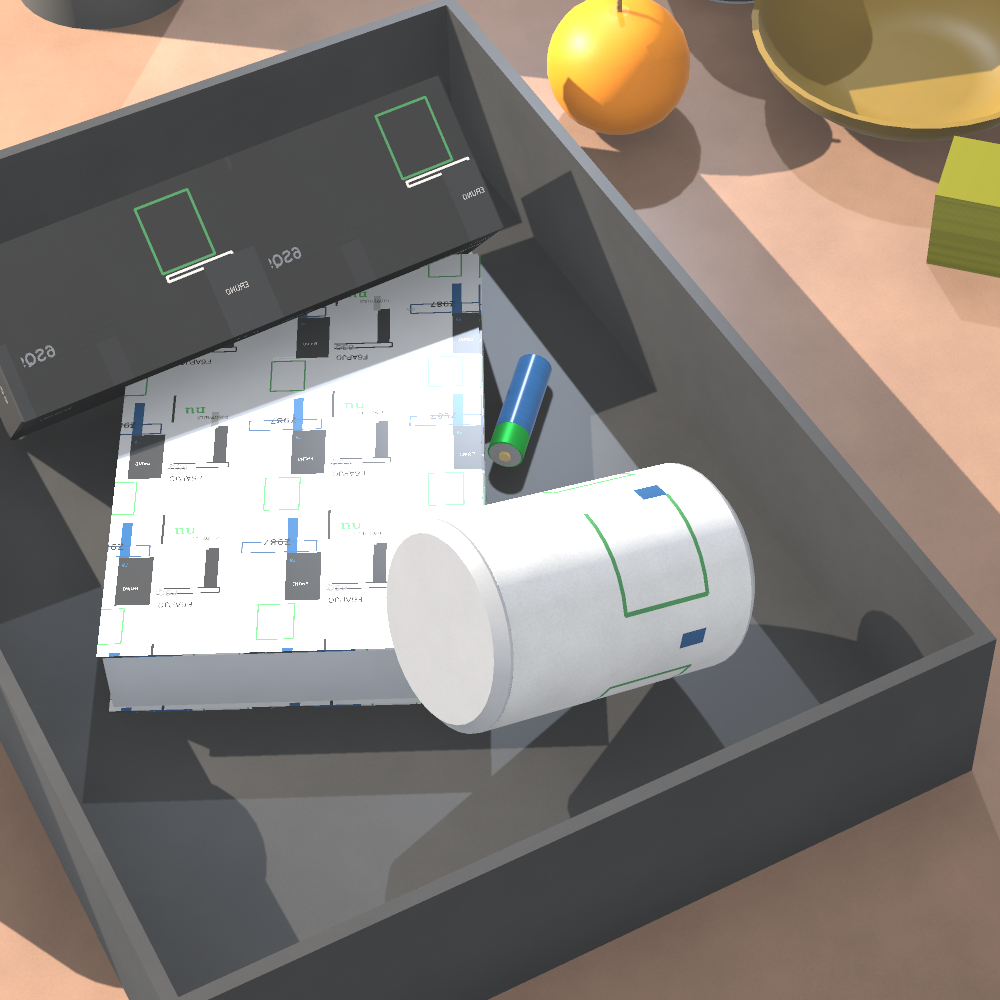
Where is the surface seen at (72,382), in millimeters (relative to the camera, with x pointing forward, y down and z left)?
(981, -44, 161)

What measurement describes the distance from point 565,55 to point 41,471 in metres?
0.294

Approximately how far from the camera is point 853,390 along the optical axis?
105.1 cm

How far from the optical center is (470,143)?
1.140 meters

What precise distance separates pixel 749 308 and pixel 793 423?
0.152m

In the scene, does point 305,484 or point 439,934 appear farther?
point 305,484

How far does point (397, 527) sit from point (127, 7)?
0.373 metres

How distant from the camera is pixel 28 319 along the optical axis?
0.979 m

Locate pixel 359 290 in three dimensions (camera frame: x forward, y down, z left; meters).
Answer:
(1.033, -0.083, 0.056)

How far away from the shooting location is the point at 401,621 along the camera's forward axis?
2.927 feet

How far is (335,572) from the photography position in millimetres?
946

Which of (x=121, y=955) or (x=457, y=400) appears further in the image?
(x=457, y=400)

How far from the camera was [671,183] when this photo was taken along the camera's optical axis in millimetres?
1137

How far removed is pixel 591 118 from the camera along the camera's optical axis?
1.134m

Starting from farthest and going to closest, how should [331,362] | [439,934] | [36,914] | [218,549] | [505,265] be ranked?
[505,265] > [331,362] > [218,549] > [36,914] > [439,934]

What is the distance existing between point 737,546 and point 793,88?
0.305m

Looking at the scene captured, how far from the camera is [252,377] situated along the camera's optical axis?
101.3 cm
